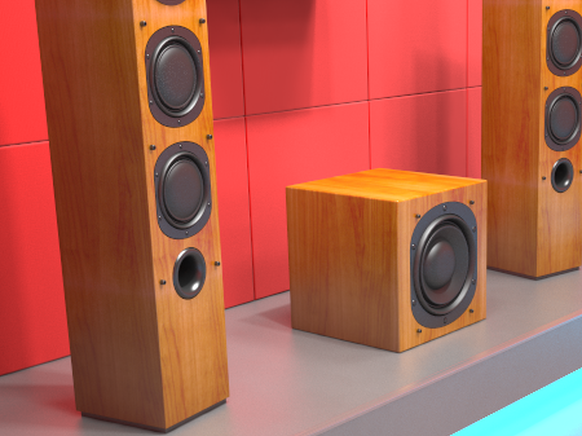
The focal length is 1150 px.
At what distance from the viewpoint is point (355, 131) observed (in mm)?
3393

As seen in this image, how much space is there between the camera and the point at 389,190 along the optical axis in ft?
8.92

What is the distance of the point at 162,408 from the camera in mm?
2213

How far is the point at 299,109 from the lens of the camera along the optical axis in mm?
3220

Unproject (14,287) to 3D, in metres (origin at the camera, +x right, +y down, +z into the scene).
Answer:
(-0.60, 0.16, 2.62)

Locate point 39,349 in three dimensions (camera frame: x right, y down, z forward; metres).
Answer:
(-0.57, 0.30, 2.68)

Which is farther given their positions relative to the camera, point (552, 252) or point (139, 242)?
point (552, 252)

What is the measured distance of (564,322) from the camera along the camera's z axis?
2.85 meters

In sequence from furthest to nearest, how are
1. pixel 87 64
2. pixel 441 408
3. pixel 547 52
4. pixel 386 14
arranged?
1. pixel 386 14
2. pixel 547 52
3. pixel 441 408
4. pixel 87 64

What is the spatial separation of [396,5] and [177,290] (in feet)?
5.12

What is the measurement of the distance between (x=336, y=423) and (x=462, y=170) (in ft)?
5.70

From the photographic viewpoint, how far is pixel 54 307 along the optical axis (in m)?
2.70

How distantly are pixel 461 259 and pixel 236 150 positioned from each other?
67 centimetres

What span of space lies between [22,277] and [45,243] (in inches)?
3.7

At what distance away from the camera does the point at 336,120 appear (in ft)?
10.9

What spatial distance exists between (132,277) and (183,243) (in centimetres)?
11

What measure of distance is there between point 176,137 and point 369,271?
2.24 ft

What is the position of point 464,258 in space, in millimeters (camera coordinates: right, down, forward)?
(428, 97, 2806)

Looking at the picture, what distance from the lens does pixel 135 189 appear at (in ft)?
7.04

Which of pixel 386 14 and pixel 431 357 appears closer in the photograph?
pixel 431 357

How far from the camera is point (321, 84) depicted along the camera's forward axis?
3.27 m

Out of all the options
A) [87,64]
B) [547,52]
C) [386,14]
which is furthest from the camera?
[386,14]

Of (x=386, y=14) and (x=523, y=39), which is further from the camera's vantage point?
(x=386, y=14)
